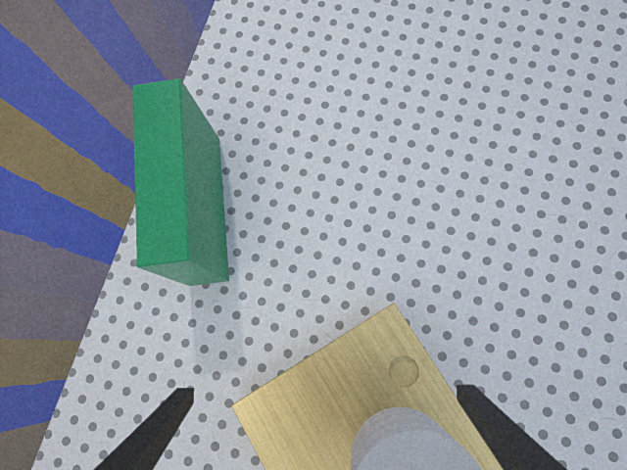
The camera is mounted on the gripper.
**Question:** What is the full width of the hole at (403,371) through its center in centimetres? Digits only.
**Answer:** 1.6

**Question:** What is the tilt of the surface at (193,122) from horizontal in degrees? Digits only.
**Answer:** 90

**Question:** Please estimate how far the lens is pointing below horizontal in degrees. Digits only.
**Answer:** 76

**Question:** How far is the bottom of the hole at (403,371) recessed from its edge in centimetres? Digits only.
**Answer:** 0.4

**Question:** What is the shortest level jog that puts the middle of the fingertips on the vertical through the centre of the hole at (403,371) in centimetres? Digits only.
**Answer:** 3.6

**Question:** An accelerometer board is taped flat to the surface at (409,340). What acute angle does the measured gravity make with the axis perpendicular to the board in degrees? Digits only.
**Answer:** 0

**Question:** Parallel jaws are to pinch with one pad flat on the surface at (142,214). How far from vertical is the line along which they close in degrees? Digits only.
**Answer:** 0

